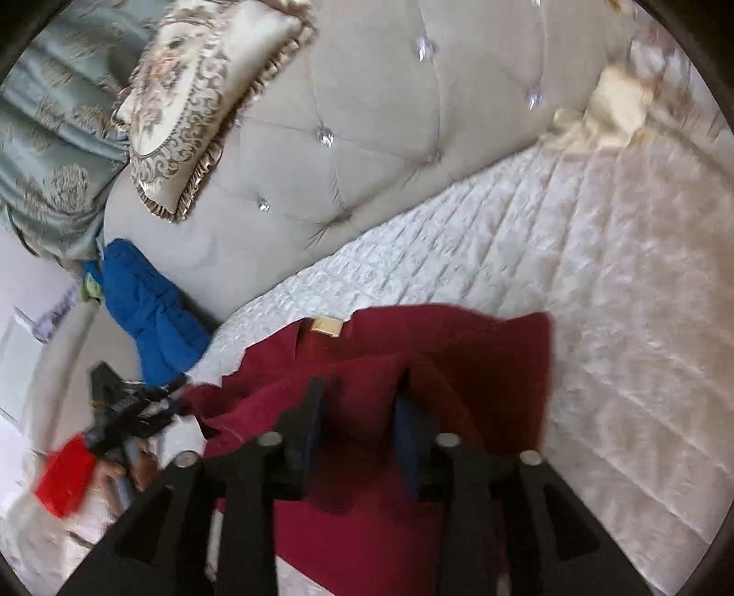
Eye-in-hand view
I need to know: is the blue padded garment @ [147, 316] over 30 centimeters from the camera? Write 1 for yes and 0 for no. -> 1
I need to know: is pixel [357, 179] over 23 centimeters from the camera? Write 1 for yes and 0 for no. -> 1
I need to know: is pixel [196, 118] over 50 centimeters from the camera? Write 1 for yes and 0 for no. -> 0
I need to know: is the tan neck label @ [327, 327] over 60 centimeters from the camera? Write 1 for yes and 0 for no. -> 0
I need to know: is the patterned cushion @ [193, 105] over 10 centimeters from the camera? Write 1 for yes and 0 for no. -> 1
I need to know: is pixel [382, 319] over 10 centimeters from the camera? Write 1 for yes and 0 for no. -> 1
